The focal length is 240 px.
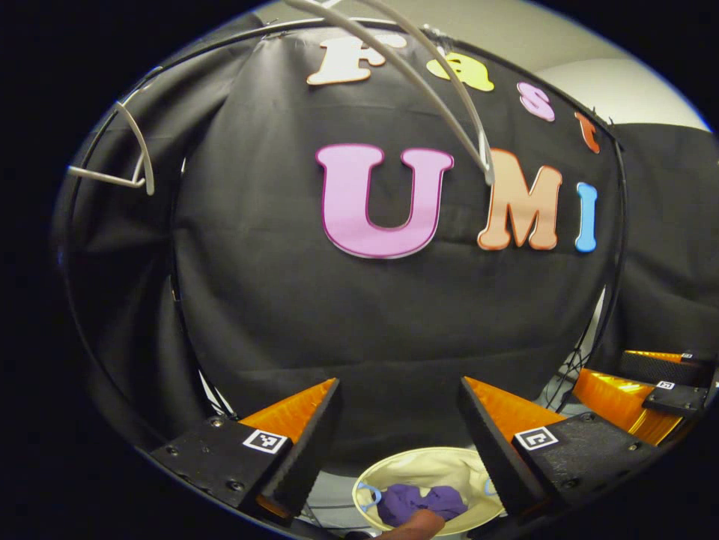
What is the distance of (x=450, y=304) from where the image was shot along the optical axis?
540 millimetres

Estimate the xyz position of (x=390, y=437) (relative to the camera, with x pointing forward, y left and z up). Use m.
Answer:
(0.630, -0.077, -0.653)

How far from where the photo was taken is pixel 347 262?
0.503 metres

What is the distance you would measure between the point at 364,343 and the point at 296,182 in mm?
433

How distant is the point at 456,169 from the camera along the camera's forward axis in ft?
1.546

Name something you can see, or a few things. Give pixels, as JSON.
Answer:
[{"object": "cream round laundry hamper", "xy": [437, 469]}, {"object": "crumpled purple garment", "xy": [420, 502]}]

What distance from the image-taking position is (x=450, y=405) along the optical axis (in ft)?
2.002

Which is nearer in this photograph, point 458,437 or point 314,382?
point 314,382

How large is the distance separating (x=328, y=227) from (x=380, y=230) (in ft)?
0.356

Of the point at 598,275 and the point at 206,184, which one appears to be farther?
the point at 598,275

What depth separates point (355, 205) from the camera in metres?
0.484

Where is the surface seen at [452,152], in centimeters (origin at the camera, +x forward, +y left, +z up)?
(46.1, -20.3, 31.1)

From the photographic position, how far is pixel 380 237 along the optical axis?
499 millimetres

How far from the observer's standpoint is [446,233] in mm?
502

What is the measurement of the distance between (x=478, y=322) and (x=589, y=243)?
0.539 m

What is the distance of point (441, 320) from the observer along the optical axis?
0.546 metres

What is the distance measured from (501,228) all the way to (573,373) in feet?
4.045

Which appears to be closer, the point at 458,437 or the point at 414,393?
the point at 414,393
